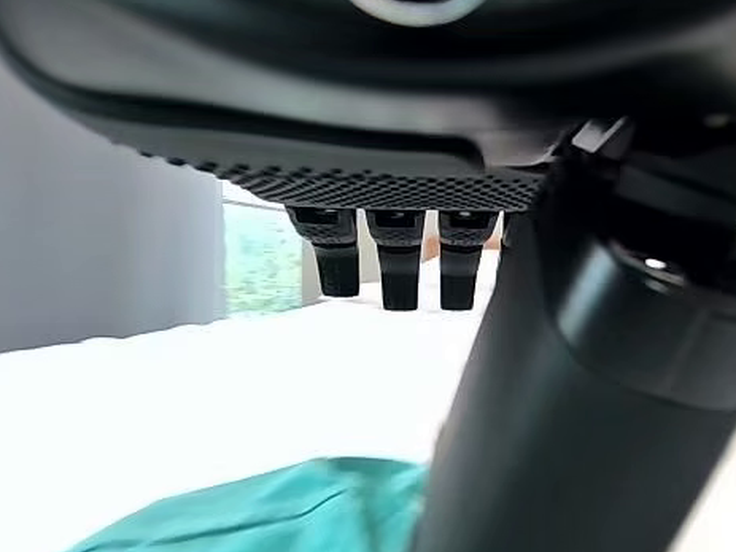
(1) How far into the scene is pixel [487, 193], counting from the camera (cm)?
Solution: 7.2 cm.
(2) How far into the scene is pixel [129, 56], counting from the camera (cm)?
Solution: 5.1 cm.
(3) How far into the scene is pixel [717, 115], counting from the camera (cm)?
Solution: 4.6 cm.
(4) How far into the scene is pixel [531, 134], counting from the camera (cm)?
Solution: 5.0 cm.
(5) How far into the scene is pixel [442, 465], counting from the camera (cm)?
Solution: 6.7 cm.
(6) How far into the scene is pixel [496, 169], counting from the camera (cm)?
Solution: 5.9 cm.
